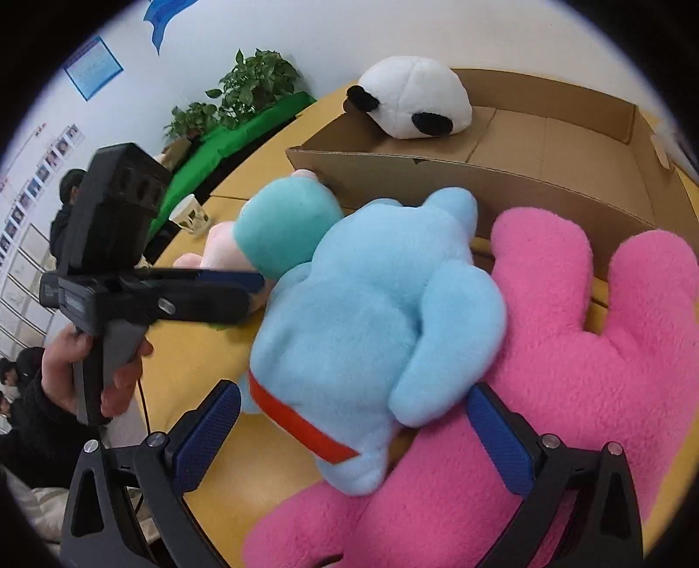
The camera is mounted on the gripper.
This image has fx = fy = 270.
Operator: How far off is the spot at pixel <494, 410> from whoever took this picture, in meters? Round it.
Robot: 0.09
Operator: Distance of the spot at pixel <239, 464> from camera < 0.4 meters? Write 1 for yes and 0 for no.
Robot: 1
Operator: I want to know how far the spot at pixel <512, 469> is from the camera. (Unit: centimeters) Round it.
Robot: 7
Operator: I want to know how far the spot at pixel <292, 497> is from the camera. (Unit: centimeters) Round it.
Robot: 15
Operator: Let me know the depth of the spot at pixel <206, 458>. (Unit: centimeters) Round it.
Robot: 8
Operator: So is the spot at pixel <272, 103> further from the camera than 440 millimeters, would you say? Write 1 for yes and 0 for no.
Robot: 1
